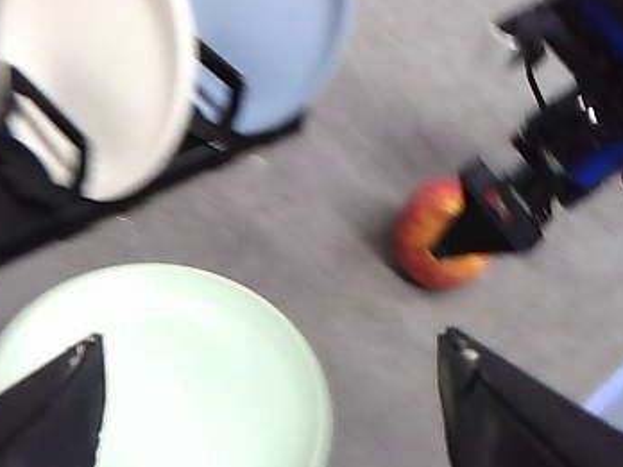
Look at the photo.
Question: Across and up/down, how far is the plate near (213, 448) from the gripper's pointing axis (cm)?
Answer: 3.5 to the left / 23.5 down

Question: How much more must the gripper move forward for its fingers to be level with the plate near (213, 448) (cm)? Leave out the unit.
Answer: 28.0

